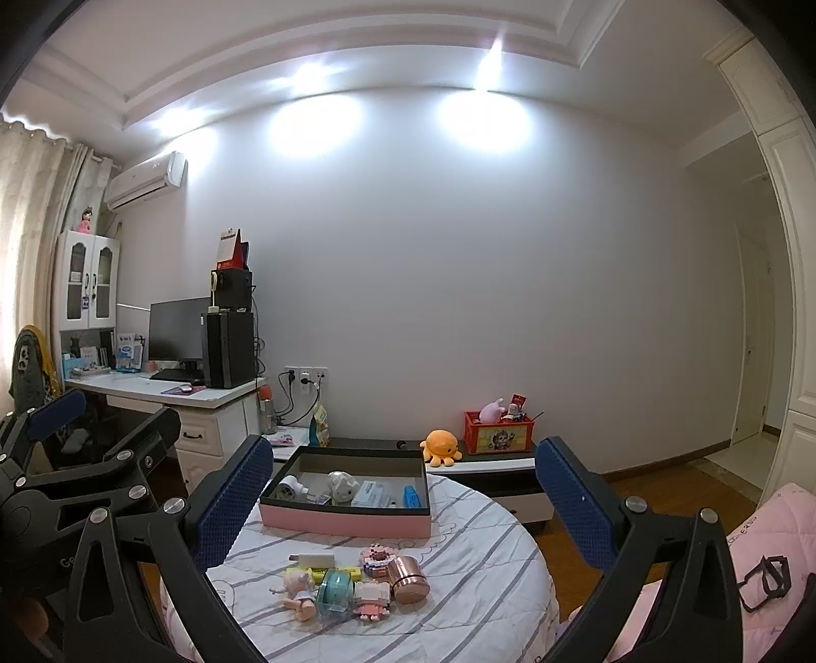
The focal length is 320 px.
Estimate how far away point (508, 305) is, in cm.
158.5
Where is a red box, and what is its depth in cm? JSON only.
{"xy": [505, 436], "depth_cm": 141.5}
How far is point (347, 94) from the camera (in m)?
1.503
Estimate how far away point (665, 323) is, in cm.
156.0
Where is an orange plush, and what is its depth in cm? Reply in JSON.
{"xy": [440, 447], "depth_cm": 133.9}
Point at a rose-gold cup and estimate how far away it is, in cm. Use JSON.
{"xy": [406, 579], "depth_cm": 29.8}
